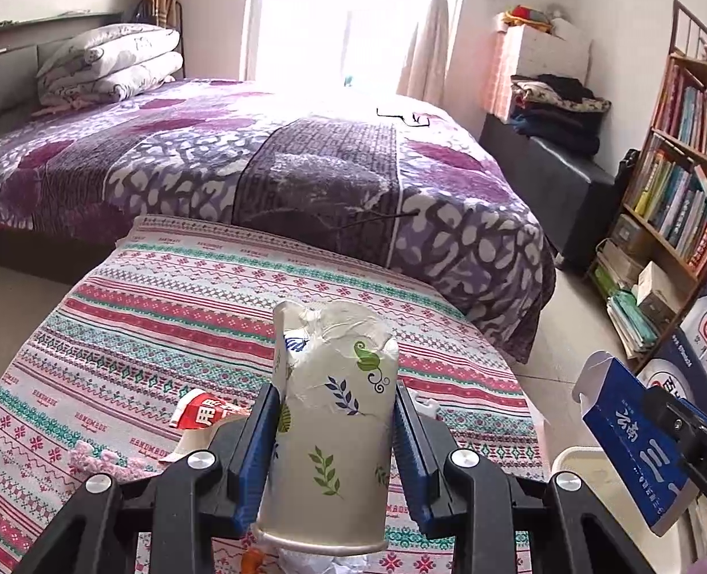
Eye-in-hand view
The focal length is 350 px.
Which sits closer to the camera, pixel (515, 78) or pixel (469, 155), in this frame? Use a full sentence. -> Between pixel (515, 78) and pixel (469, 155), the one closer to the camera is pixel (469, 155).
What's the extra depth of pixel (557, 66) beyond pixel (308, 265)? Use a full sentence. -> Pixel (557, 66) is farther from the camera than pixel (308, 265) by 0.979 m.
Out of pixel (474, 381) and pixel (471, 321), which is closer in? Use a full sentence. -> Between pixel (471, 321) and pixel (474, 381), the nearer to the camera turns out to be pixel (474, 381).
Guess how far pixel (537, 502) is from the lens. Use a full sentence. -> The depth of pixel (537, 502) is 0.064 m.
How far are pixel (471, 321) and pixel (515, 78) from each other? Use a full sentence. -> In the real scene, pixel (471, 321) and pixel (515, 78) are separated by 1.700 m, point to point.
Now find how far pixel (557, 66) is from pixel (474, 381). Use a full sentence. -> The distance of pixel (474, 381) from pixel (557, 66) is about 2.037 m.
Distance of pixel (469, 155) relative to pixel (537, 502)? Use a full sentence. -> A string stretched from pixel (537, 502) to pixel (469, 155) would measure 0.893 m.
